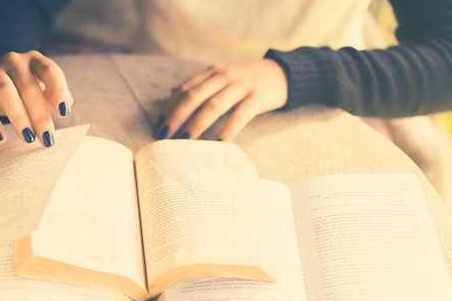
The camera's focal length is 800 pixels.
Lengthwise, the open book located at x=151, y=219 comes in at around 20.9 cm.
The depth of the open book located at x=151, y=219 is 70.4 cm.
